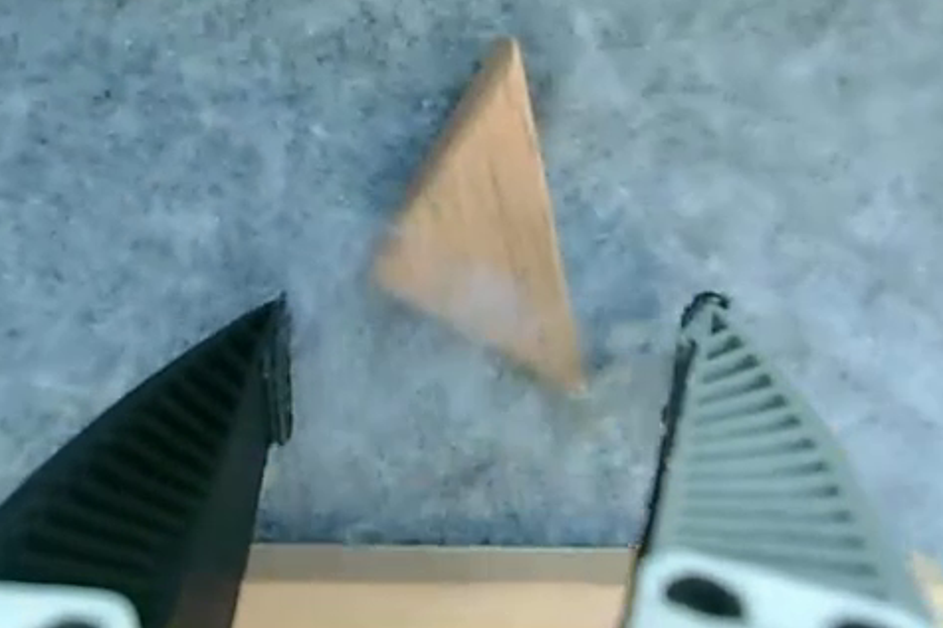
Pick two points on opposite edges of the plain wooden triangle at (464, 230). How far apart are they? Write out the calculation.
True size ≈ 2.3 cm
Edge pixels: (377, 249), (552, 213)
Size in the image = √((552 - 377)² + (249 - 213)²) = 179 px
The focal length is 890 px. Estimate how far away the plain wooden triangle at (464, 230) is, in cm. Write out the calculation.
Distance from the camera = focal length · true size / size in the image = 890 · 2.3 / 179 = 11.4 cm
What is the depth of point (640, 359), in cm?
12.3
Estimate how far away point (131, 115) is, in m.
0.112
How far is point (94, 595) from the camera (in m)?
0.076
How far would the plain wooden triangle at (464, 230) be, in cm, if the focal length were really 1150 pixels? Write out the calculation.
Distance from the camera = focal length · true size / size in the image = 1150 · 2.3 / 179 = 14.8 cm
